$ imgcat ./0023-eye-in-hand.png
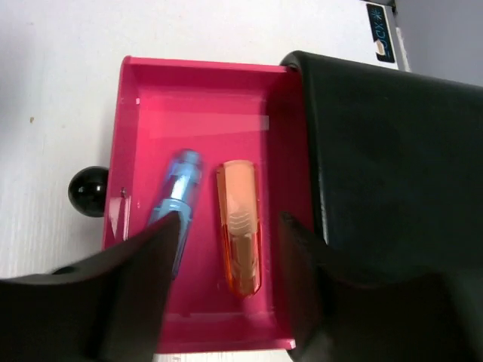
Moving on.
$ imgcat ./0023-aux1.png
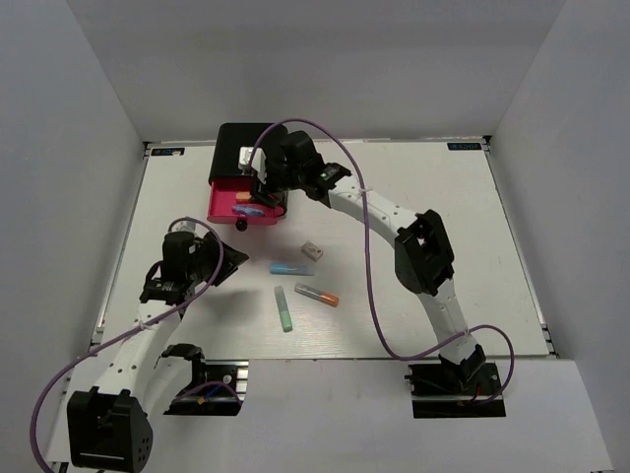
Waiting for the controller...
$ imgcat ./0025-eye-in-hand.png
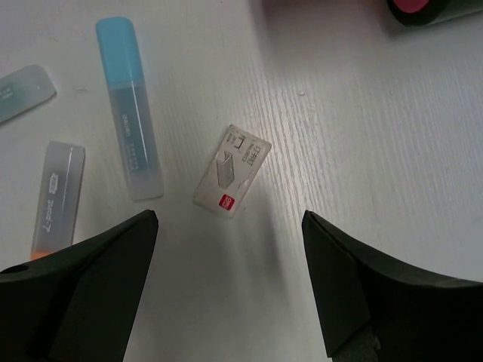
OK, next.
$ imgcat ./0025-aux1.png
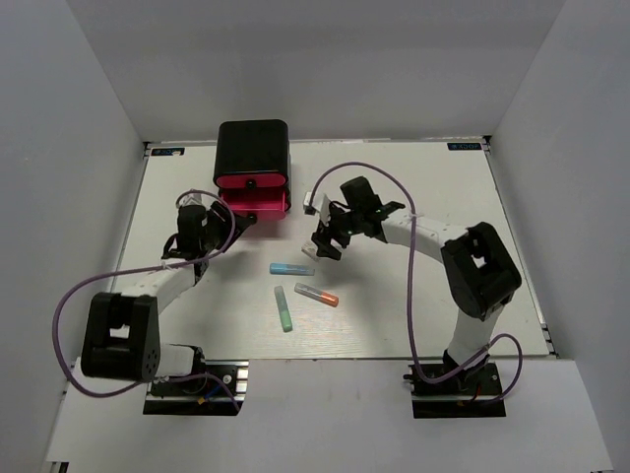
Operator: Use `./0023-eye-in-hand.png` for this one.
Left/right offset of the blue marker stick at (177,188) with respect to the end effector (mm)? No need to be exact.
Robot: left 31 mm
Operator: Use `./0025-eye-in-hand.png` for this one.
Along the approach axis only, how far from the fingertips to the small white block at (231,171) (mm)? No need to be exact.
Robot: ~46 mm
